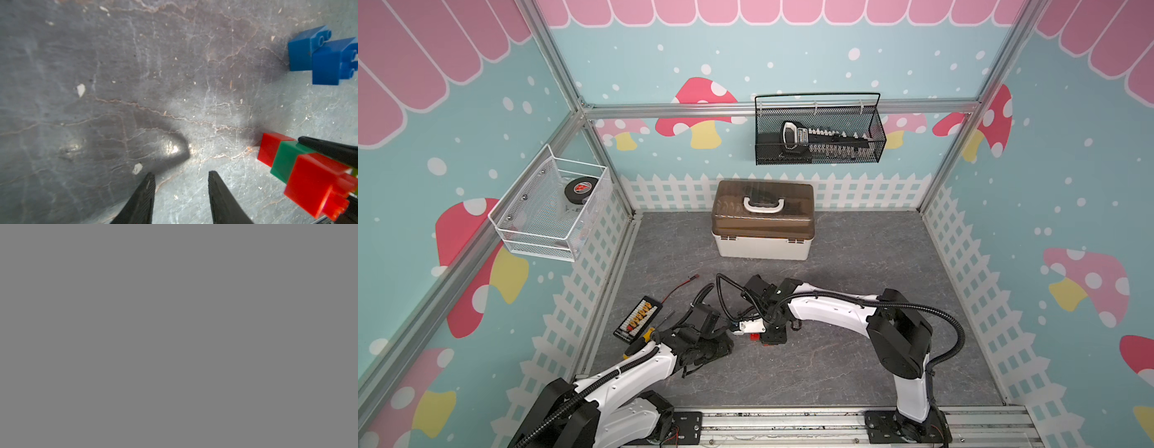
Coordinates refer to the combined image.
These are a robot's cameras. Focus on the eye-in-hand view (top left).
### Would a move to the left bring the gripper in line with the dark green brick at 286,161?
No

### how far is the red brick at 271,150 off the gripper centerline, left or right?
101 millimetres right

